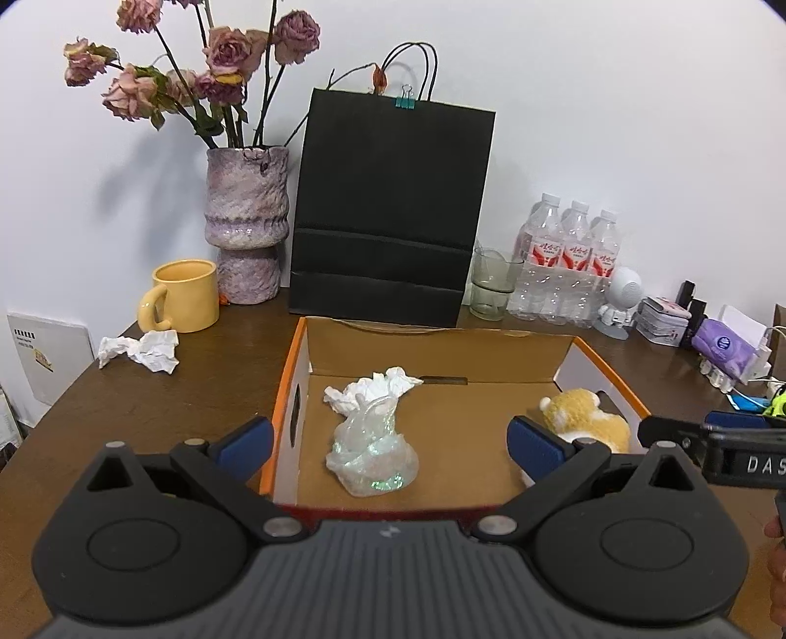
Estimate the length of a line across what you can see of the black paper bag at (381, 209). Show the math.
Physical size ≈ 25.2 cm
Endpoints: (296, 199), (478, 222)
Size in pixels = √((478 − 296)² + (222 − 199)²) = 183 px
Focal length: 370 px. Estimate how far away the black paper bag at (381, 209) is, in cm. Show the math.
Distance = focal length × physical size / size in pixels = 370 × 25.2 / 183 = 51.0 cm
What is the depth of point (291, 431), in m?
0.267
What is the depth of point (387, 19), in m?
0.434
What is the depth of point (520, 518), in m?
0.062
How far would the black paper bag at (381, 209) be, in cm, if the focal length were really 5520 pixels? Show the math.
Distance = focal length × physical size / size in pixels = 5520 × 25.2 / 183 = 760.1 cm
